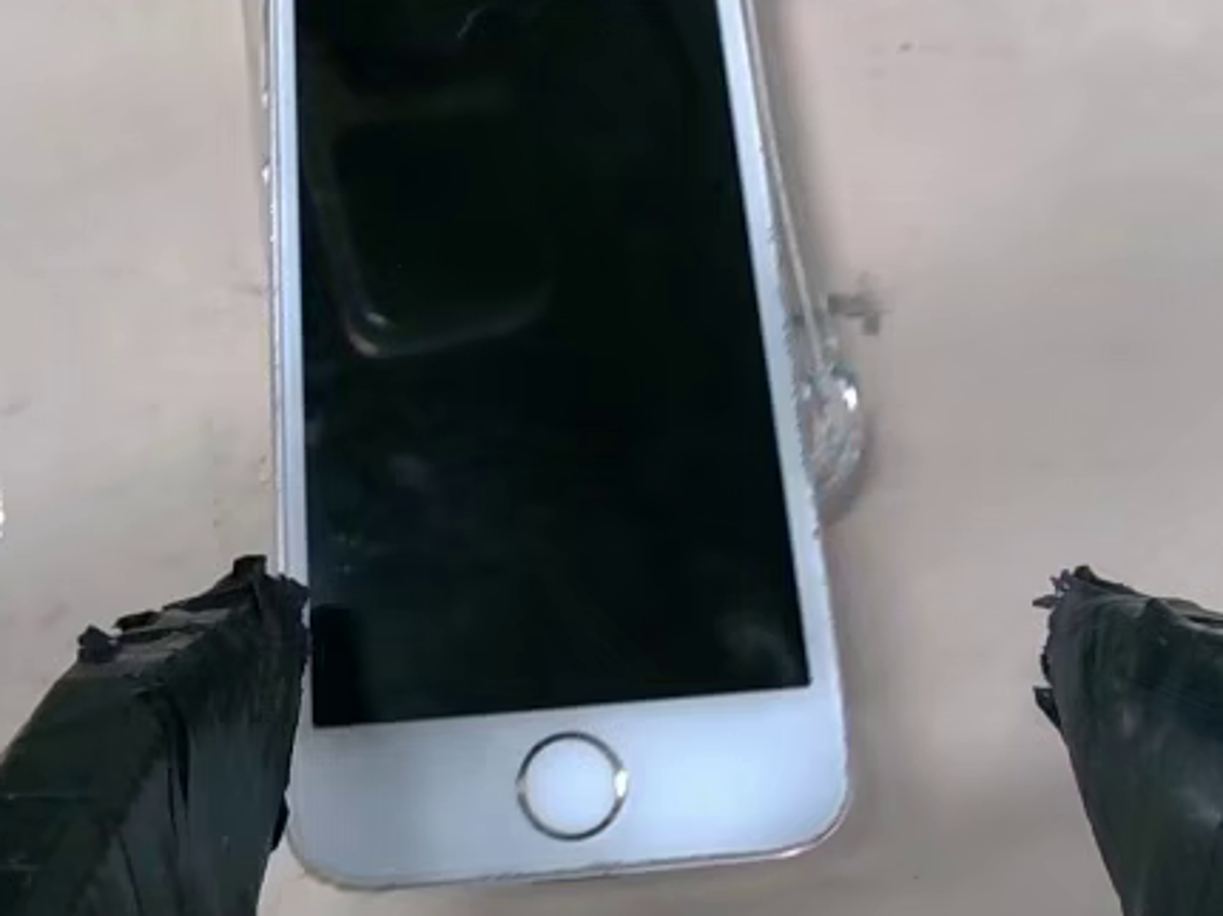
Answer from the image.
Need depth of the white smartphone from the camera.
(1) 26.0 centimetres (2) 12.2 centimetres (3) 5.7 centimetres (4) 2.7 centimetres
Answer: (2)
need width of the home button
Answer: 1.1 centimetres.
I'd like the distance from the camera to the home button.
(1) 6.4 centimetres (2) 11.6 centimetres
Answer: (2)
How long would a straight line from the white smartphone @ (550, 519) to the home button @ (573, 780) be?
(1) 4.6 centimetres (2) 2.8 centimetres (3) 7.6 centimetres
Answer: (2)
